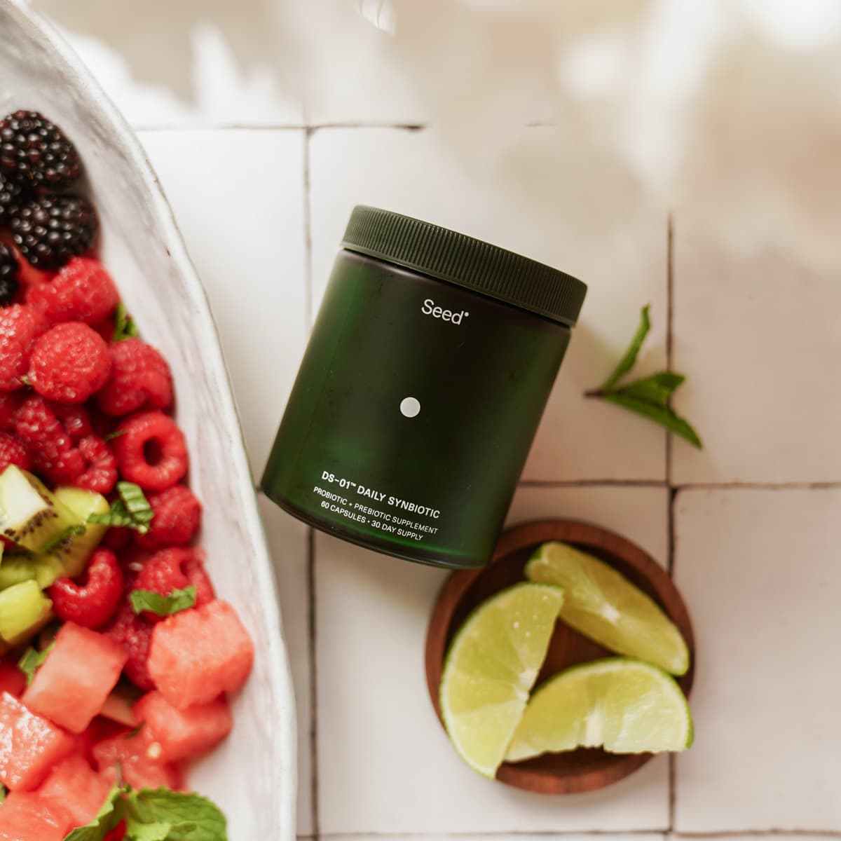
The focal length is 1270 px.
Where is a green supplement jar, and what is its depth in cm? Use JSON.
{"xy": [420, 390], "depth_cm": 34.7}
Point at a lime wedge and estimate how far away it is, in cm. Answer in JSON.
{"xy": [496, 670], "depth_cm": 39.6}
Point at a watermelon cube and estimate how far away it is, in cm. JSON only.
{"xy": [76, 677], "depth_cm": 36.9}
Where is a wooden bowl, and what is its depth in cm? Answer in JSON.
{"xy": [560, 646], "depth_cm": 40.8}
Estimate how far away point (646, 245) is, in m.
0.41
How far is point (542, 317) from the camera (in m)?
0.35
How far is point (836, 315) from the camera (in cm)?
41.3
